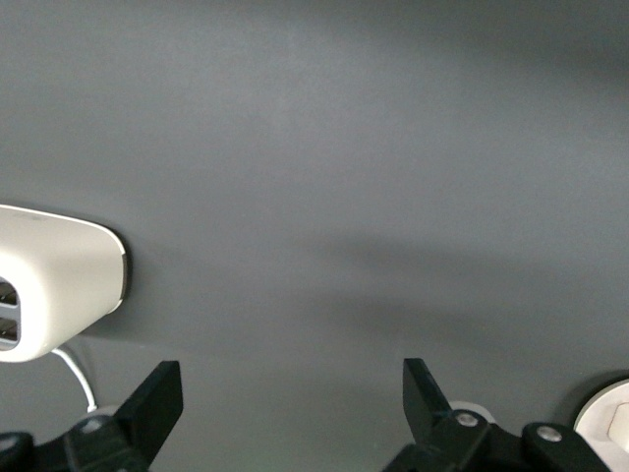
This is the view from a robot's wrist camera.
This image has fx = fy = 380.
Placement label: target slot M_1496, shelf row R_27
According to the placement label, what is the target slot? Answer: M_1496
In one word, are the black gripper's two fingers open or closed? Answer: Open
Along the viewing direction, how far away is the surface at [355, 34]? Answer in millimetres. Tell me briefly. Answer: 457 mm, roughly.
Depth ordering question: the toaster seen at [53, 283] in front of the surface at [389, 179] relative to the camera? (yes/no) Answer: yes
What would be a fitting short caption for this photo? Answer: Gripper above a grey surface
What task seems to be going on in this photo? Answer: A robot gripper seems to be approaching a grey surface with a white appliance on it, but the exact task isn't clear.
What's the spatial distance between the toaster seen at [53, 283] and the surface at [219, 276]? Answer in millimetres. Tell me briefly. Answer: ~200 mm
